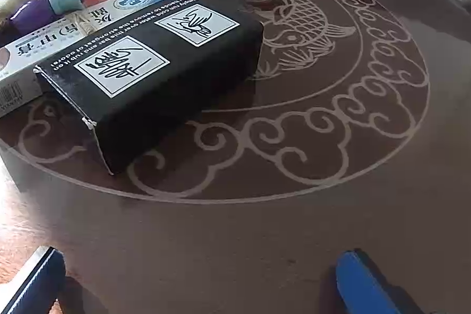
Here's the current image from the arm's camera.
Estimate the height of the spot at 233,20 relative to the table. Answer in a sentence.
It's 33 millimetres up.
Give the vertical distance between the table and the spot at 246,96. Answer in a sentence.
It's 0 millimetres up.
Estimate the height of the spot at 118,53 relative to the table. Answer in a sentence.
Its height is 35 millimetres.
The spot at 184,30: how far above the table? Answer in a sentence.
Its height is 34 millimetres.
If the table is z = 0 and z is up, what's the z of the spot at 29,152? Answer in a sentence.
Its height is 0 millimetres.
